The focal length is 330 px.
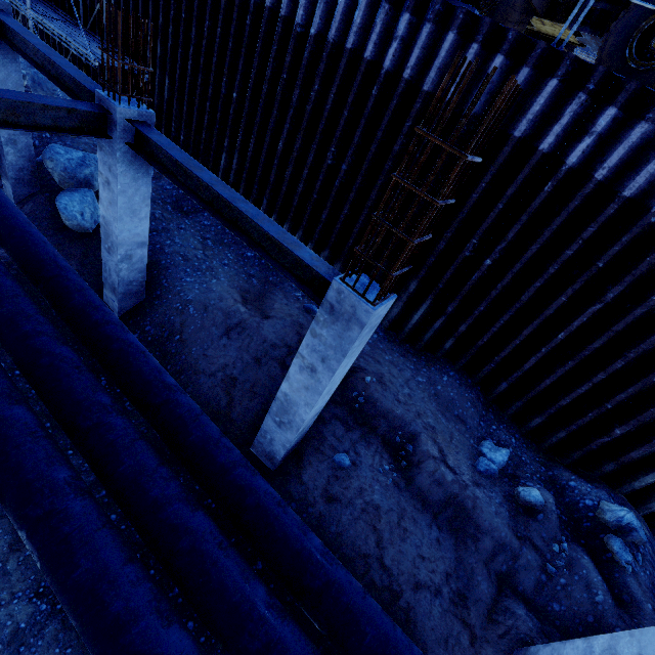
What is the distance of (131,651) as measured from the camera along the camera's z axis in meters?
3.05

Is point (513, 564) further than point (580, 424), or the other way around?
point (580, 424)

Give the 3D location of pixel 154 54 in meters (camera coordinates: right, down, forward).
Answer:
(-5.44, -8.56, 10.27)

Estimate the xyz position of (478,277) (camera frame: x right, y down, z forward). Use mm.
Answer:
(3232, -1063, 7012)

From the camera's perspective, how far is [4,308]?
16.3 feet

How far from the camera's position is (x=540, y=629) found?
505 centimetres

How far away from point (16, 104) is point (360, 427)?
23.9 ft

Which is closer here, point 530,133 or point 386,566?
point 386,566

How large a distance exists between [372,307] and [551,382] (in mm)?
5547

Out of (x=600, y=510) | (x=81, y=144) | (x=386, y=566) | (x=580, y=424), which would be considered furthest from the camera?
(x=81, y=144)

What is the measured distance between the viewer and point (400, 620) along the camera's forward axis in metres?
4.97

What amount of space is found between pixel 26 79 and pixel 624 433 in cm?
2025

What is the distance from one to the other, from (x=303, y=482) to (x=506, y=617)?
3.76m

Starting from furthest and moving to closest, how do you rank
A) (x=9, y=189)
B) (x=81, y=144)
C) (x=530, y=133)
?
(x=81, y=144) > (x=9, y=189) > (x=530, y=133)

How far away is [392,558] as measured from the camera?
5.37 meters

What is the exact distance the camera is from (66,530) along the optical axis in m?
3.45

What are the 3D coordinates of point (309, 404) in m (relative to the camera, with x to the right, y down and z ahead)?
(-0.26, 1.11, 4.71)

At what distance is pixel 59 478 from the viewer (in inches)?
148

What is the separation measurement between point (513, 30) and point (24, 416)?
922cm

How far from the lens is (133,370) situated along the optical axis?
16.6ft

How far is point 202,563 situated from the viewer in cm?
370

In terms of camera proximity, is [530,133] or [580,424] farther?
[580,424]

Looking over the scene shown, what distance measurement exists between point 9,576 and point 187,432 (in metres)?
2.82
